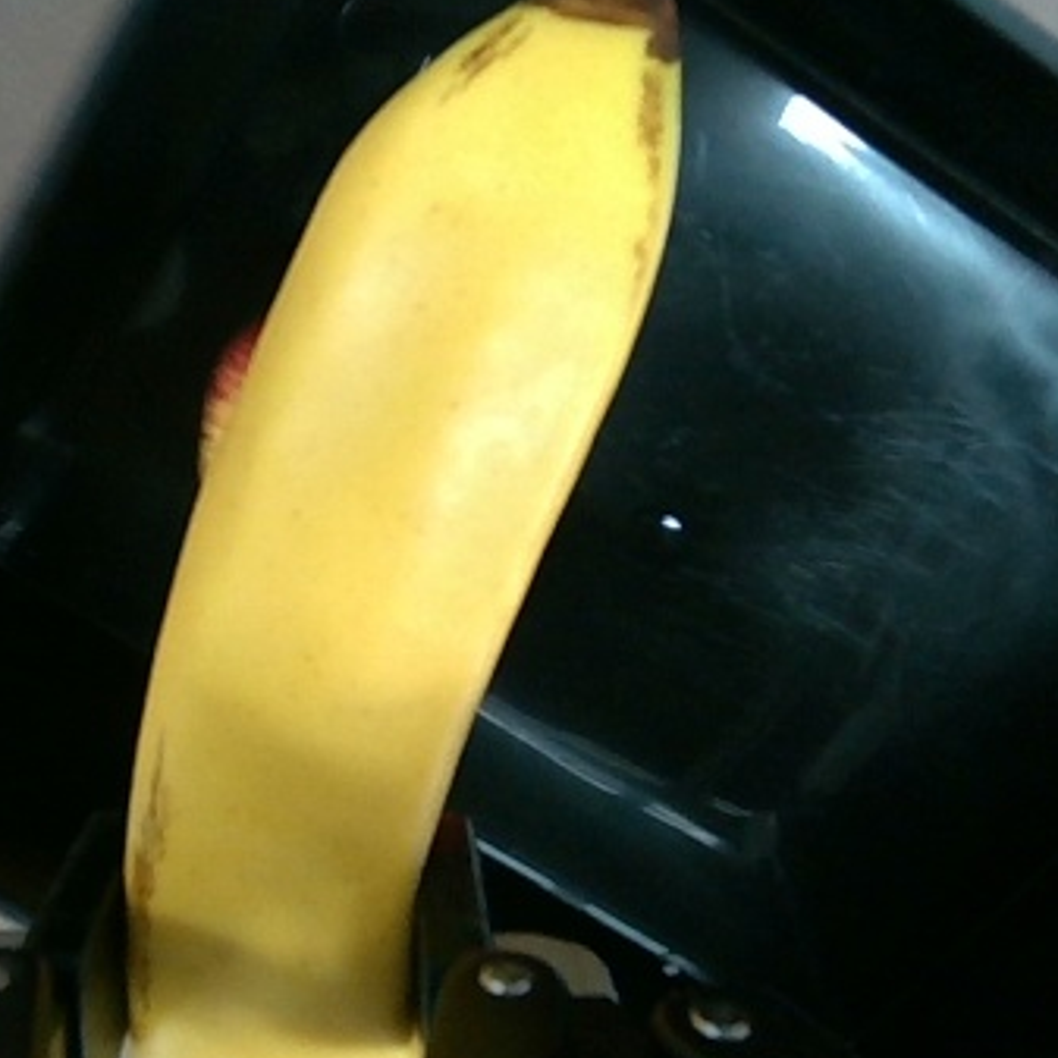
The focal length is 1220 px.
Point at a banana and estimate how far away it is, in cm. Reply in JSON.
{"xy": [387, 642], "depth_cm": 12.0}
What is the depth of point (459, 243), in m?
0.11
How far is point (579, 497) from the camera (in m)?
0.31
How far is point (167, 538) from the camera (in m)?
0.33
